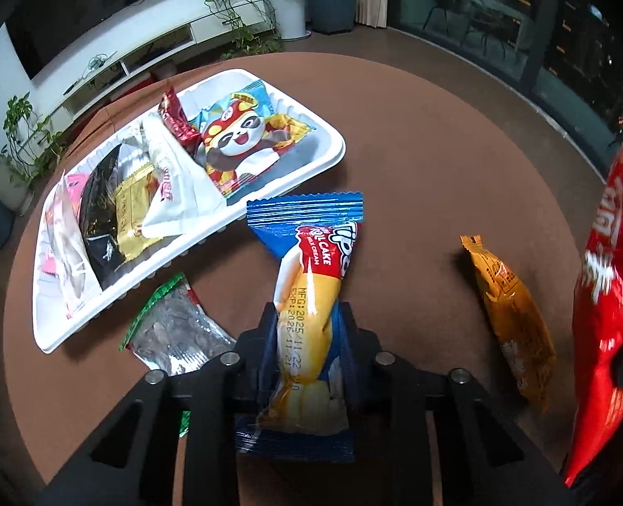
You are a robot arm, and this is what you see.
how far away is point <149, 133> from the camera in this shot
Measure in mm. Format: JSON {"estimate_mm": 139}
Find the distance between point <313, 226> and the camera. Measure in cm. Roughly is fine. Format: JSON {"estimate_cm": 11}
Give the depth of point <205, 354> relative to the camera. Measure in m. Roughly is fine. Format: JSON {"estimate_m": 0.11}
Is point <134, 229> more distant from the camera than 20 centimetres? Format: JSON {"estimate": false}
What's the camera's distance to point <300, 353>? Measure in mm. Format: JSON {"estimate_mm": 91}
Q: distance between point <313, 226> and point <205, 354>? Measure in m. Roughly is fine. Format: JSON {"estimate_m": 0.08}
